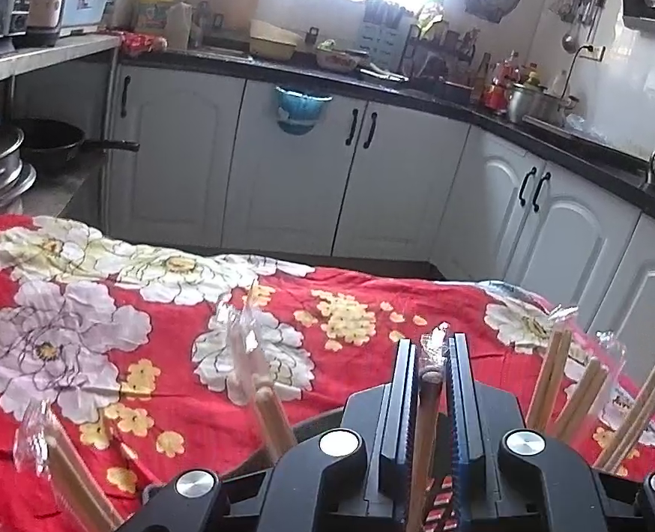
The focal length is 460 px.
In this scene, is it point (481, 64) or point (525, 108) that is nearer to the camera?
point (525, 108)

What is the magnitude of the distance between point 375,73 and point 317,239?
0.700 meters

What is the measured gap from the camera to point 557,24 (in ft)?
5.833

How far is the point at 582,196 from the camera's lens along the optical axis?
3.500 feet

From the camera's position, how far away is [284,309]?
17.54 inches

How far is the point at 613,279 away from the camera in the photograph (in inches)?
37.90

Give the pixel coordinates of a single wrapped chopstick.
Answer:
[427, 430]

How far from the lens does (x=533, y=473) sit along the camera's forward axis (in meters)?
0.064

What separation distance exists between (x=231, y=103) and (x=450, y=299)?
1.074 metres

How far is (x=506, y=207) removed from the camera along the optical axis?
1.378 m

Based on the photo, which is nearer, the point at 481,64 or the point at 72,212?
the point at 72,212

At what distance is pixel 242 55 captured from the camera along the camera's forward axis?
4.913 feet

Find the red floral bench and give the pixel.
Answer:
(53, 354)

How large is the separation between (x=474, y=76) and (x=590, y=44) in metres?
0.564

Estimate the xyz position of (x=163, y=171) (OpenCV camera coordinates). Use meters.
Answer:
(-0.539, -0.292, 1.411)

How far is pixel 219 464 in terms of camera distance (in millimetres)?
291

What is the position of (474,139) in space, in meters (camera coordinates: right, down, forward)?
(0.518, -0.456, 1.552)

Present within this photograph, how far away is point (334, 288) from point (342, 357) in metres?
0.114

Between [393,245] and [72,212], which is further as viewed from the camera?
[393,245]
